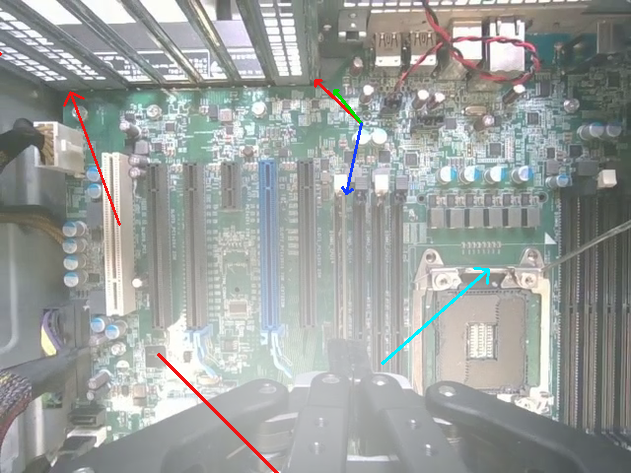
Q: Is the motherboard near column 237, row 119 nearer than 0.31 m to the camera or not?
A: Yes.
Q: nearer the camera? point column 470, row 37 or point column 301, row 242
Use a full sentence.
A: Between point column 470, row 37 and point column 301, row 242, the one more in the foreground is point column 470, row 37.
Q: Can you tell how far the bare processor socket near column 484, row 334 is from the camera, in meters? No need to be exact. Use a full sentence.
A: The bare processor socket near column 484, row 334 sits 0.21 m from the camera.
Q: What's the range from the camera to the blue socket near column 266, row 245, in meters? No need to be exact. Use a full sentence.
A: The blue socket near column 266, row 245 sits 0.21 m from the camera.
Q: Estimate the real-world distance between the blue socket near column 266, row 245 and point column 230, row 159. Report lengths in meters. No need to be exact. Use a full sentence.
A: Measured in 3D, the distance from the blue socket near column 266, row 245 to point column 230, row 159 is 0.05 m.
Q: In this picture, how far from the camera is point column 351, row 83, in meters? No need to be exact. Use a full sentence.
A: The z-distance from the camera to point column 351, row 83 is 0.21 m.
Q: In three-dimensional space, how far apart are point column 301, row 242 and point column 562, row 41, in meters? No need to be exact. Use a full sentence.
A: Point column 562, row 41 lies at a distance from point column 301, row 242 of about 0.17 m.
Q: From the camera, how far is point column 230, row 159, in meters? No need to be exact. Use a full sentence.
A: Looking through the camera, point column 230, row 159 is about 0.21 m away.
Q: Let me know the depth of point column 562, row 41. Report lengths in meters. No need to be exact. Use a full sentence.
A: The camera is separated from point column 562, row 41 by 0.20 m.
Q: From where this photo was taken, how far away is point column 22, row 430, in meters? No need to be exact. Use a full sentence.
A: The estimated depth of point column 22, row 430 from the camera is 0.20 m.
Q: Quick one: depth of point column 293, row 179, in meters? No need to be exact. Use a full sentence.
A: In camera coordinates, point column 293, row 179 has a depth of 0.21 m.
